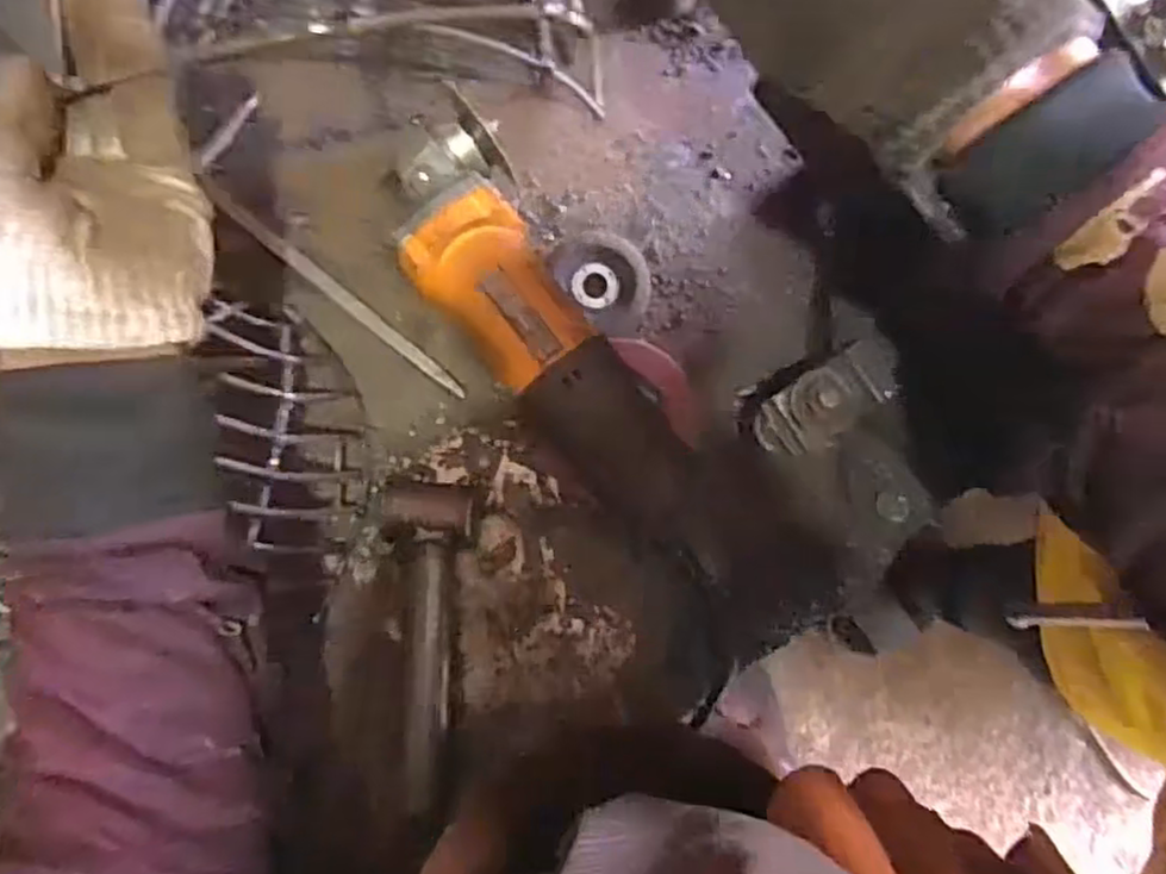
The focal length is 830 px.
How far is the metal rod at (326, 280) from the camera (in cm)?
51.6
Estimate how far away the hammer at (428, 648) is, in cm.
47.5
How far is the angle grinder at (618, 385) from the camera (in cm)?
48.8
